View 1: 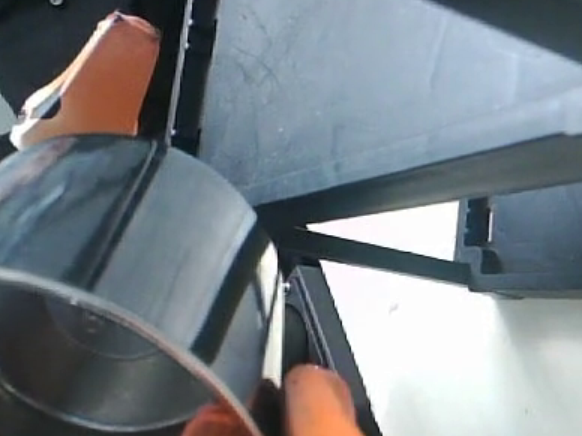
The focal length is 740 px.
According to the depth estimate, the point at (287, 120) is 229 millimetres from the camera.
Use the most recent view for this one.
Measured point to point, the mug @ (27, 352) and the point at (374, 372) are 331 millimetres apart.
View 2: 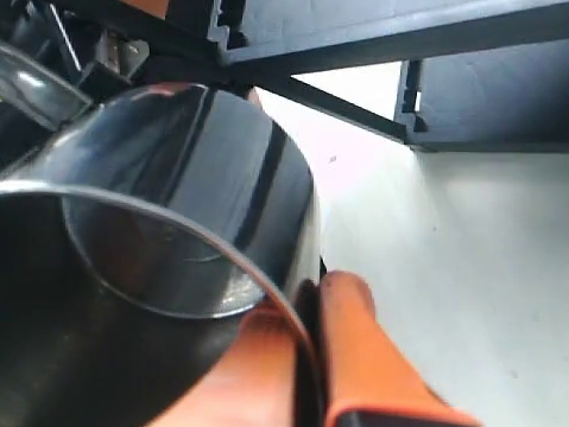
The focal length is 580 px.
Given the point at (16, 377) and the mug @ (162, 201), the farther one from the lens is the point at (16, 377).
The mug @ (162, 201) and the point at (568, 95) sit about 303 millimetres from each other.
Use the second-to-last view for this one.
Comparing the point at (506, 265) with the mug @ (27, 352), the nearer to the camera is the mug @ (27, 352).
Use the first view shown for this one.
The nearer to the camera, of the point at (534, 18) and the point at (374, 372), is the point at (534, 18).
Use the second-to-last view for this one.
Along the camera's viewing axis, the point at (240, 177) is 254 millimetres out.
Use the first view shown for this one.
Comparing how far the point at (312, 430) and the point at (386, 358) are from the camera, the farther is the point at (386, 358).
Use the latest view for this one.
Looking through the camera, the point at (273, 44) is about 268 millimetres away.
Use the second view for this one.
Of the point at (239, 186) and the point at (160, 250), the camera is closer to the point at (239, 186).
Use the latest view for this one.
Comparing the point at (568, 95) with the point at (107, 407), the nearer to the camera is the point at (107, 407).
